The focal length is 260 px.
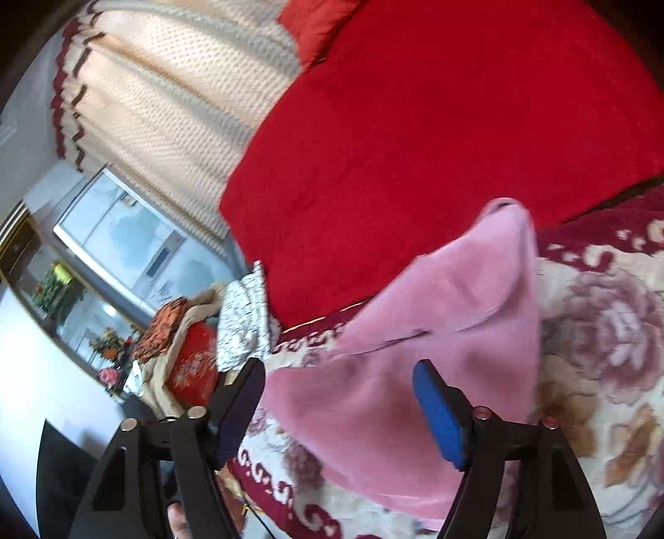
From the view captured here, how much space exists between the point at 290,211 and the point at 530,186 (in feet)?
1.744

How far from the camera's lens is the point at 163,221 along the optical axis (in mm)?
1106

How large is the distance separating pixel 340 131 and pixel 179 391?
0.892 m

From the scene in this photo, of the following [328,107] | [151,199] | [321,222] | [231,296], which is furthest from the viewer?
[151,199]

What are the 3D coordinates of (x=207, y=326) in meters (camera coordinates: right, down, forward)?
(-0.474, 0.126, 0.851)

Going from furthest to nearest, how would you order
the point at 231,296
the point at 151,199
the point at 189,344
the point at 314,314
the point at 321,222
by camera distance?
the point at 151,199, the point at 231,296, the point at 189,344, the point at 314,314, the point at 321,222

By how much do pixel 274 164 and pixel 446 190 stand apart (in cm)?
44.5

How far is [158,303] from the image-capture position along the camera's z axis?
1.043 m

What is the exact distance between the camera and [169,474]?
165 mm

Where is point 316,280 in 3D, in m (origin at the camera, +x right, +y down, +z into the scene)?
(-0.049, -0.030, 0.626)

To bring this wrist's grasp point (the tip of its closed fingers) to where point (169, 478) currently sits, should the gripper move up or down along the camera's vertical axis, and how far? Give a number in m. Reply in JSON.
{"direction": "down", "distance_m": 0.152}

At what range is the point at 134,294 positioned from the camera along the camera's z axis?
97.2 cm

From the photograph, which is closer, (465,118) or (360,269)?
(465,118)

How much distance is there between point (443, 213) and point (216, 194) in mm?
1028

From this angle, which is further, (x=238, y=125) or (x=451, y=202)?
(x=238, y=125)

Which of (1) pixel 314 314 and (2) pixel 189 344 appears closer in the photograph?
(1) pixel 314 314

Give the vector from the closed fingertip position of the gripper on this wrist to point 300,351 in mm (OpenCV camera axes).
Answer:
(-85, 102, 449)

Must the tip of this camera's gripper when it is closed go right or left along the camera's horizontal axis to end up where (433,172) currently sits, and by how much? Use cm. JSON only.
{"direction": "right", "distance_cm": 15.5}

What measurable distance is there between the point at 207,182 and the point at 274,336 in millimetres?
772

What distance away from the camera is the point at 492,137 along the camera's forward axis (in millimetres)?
265

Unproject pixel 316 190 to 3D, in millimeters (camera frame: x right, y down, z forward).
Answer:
(-44, -225, 532)

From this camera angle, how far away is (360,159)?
0.433 metres

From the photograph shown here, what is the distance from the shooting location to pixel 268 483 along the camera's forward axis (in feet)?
1.180

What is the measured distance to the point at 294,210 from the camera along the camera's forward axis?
60.2 cm

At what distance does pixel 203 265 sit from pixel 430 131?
1.241 m

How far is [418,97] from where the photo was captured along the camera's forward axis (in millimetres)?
310

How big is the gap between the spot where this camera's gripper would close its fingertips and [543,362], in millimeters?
185
